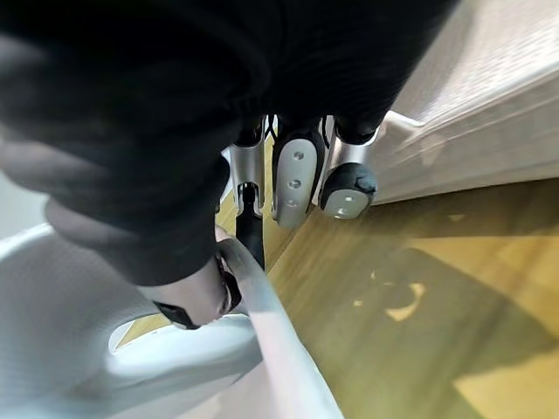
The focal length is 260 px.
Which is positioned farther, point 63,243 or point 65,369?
point 65,369

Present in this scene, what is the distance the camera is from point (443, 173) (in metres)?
0.09

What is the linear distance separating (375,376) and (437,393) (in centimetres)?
1.9

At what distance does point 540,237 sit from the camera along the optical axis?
0.06 m

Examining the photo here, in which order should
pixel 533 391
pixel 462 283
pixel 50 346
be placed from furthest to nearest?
pixel 50 346, pixel 462 283, pixel 533 391

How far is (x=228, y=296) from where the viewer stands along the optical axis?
0.09 metres

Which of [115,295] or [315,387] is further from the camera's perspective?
[115,295]

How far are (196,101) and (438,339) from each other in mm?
81

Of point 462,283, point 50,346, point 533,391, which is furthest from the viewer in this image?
point 50,346

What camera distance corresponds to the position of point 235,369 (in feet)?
0.42

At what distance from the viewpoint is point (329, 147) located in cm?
10.7

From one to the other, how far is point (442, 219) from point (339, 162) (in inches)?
1.66

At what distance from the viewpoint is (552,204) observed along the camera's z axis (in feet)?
0.21

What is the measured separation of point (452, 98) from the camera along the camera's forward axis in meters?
0.11

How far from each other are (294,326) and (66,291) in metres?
0.10

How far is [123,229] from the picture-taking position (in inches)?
2.03

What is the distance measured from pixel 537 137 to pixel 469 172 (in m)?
0.02

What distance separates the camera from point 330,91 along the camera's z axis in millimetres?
67

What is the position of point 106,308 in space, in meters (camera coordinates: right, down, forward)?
(-0.069, 0.038, 0.110)

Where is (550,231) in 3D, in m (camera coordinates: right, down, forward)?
(0.066, 0.003, 0.061)

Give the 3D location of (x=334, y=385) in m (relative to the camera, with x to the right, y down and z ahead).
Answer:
(0.021, 0.057, 0.090)

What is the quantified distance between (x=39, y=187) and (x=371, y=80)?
7.1cm

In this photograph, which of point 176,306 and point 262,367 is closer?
point 176,306
